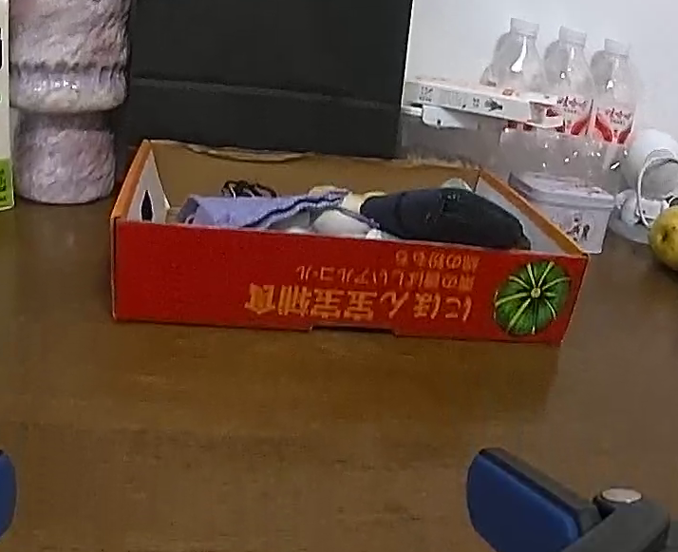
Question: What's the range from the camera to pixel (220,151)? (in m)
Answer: About 0.636 m.

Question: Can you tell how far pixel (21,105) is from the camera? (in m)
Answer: About 0.587 m.

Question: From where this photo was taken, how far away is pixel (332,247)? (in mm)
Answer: About 445 mm.

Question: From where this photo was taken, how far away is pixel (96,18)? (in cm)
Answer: About 57.7 cm.

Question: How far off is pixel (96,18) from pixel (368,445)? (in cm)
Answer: About 44.7 cm.

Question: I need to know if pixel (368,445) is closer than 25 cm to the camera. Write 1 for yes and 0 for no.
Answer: 0

